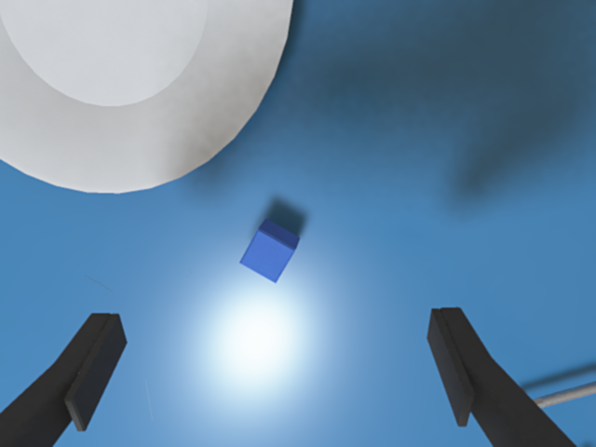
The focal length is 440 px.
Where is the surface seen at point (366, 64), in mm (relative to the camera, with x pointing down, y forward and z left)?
(-63, 174, -27)

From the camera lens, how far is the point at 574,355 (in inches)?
7.69

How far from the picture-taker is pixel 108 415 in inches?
9.21

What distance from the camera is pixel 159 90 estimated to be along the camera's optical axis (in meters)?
0.182

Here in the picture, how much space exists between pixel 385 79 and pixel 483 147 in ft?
0.159

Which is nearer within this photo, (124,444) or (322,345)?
(322,345)

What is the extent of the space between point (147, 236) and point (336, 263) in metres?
0.088

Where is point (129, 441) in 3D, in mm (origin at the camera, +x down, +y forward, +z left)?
(118, 237, 91)

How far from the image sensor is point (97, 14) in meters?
0.177

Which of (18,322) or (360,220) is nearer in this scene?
(360,220)

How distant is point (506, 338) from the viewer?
7.76 inches

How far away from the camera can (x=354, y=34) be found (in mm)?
172

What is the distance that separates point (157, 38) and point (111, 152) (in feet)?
0.164

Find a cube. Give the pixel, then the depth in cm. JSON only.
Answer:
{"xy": [270, 250], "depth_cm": 18.0}

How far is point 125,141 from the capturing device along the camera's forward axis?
182 mm

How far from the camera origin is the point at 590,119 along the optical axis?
17.0cm

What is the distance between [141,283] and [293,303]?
7.4 centimetres

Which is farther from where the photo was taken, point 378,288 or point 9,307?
point 9,307
